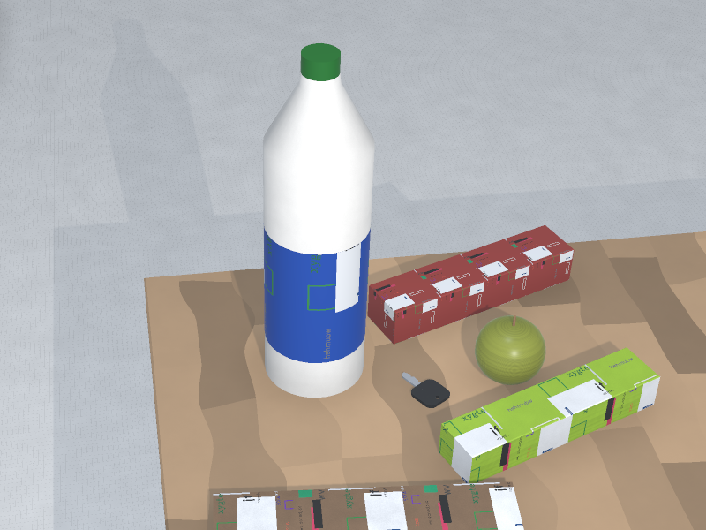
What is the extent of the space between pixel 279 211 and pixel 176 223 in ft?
4.93

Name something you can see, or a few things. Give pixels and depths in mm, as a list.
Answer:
- bottle (317, 232): 1025 mm
- box (547, 415): 1075 mm

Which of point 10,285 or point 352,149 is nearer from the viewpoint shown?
point 352,149

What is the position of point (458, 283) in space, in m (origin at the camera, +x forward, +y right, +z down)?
(1.204, 0.097, 0.017)

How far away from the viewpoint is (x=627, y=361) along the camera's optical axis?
113.2cm

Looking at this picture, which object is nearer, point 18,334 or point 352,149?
point 352,149

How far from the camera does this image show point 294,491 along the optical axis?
1025mm

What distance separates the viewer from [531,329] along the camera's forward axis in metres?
1.13

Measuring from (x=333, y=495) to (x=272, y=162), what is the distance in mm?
264

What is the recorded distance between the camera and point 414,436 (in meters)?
1.10

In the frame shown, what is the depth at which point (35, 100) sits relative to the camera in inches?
112.23

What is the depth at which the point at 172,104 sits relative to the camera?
2.85 meters

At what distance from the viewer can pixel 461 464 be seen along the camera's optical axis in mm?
1054

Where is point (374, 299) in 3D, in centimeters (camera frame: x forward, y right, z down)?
(119.8, 2.0, 3.2)

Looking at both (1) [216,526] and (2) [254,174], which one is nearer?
(1) [216,526]

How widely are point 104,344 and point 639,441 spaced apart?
129.8 cm

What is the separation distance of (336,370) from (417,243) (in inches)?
54.08

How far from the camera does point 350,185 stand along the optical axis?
3.306 ft
